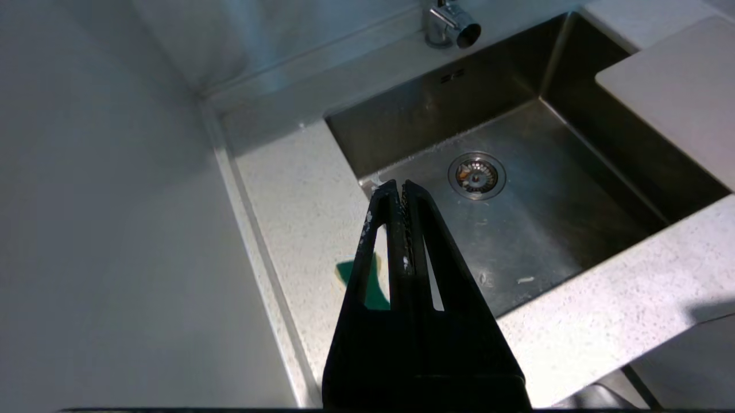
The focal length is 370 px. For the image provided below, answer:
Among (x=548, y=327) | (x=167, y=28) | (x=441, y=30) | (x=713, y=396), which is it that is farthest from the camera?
(x=713, y=396)

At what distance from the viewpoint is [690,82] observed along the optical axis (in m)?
0.545

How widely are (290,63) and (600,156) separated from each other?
0.614 metres

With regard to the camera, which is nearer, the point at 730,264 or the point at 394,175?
the point at 730,264

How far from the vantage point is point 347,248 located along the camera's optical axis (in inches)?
18.43

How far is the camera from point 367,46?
65.1 cm

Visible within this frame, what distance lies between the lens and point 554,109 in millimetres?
800

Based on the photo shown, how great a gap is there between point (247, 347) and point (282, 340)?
6.6 centimetres

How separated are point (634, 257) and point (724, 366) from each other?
0.505 meters

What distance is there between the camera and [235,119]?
0.590 m

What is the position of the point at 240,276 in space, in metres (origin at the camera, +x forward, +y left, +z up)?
(0.404, 0.137, -0.071)

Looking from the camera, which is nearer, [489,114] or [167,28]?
[167,28]

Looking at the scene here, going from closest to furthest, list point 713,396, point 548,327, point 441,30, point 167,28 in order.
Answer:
point 548,327 < point 167,28 < point 441,30 < point 713,396

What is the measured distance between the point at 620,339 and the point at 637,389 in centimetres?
76.1

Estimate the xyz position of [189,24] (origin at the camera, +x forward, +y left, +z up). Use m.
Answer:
(0.503, 0.240, 0.252)

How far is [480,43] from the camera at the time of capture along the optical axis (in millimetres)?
638

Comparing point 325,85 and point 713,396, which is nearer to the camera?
point 325,85

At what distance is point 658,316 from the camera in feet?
1.315

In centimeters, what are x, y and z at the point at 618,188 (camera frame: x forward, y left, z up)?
(69.7, -47.7, 4.1)

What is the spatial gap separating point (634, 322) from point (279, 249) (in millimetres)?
416

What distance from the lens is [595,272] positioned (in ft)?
1.412

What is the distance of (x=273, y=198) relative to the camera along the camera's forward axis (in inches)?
20.07

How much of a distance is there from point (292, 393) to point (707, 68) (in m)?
0.733
